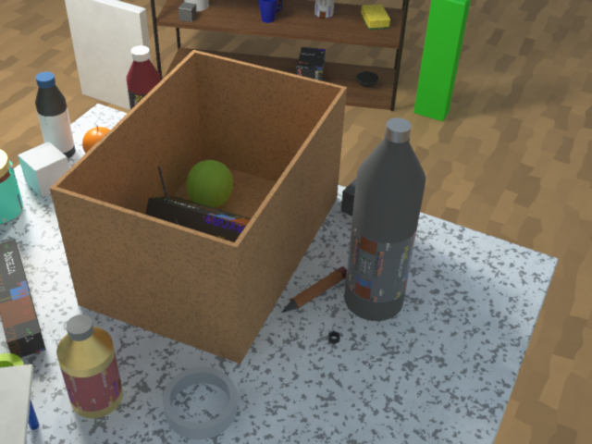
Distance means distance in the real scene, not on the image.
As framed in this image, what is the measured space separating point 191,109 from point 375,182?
1.437 feet

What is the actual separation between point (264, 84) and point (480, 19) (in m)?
2.33

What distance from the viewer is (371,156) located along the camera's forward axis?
95.8 cm

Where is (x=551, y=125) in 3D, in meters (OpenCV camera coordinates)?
(0.904, -0.342, 2.705)

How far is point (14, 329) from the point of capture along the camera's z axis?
1.02 m

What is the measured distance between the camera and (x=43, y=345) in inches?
40.84

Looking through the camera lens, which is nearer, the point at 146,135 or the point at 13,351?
the point at 13,351

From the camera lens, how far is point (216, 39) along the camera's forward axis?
3089 mm

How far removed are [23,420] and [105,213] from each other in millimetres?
259

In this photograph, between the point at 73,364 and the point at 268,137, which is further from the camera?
the point at 268,137

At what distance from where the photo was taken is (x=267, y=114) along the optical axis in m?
1.24

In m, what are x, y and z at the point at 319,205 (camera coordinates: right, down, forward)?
(0.037, -0.025, 1.201)

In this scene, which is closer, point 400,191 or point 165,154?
point 400,191

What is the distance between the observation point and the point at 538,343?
197.0 cm

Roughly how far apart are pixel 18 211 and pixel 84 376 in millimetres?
430

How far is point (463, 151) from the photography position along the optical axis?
2.58 m

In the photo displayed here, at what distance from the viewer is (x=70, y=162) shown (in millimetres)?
1353

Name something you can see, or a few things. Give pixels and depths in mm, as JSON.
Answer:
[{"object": "box", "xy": [18, 304], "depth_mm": 1055}, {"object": "marker", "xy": [316, 289], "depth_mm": 1121}]
